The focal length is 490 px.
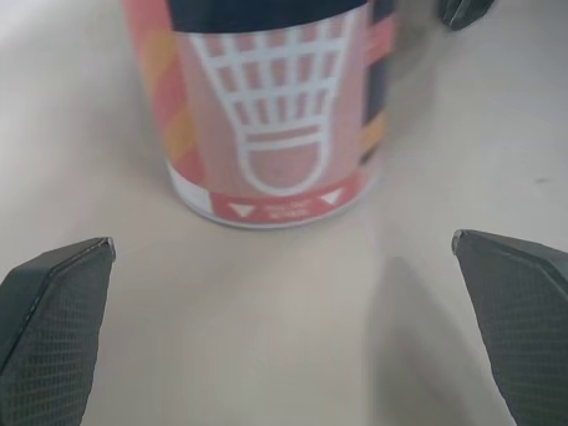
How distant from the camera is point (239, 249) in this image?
12.9cm

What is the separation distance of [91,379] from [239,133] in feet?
0.186

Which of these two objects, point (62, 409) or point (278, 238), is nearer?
point (62, 409)

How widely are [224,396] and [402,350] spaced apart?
40 mm

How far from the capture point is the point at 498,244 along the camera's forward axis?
8.9 centimetres

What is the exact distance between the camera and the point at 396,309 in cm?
11.5

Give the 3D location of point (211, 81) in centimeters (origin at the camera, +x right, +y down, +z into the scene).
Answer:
(-1.4, -2.6, 9.6)

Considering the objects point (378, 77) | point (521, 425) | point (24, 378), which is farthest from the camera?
point (378, 77)

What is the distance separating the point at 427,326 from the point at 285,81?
6.2 cm

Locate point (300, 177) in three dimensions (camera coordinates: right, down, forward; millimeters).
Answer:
(4, -8, 114)

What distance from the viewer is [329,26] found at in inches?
3.57

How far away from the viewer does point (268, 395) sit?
0.101 metres

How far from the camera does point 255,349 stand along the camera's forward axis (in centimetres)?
10.8

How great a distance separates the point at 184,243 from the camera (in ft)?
0.429

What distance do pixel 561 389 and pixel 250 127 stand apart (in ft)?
0.232

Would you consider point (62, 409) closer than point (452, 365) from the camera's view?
Yes

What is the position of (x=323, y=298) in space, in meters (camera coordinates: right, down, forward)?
(0.009, 0.021, 0.118)

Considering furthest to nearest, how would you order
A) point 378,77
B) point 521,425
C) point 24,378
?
1. point 378,77
2. point 521,425
3. point 24,378

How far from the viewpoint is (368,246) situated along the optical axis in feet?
0.424

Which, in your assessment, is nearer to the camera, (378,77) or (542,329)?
(542,329)

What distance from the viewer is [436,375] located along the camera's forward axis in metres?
0.103

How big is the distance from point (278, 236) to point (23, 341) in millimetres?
81
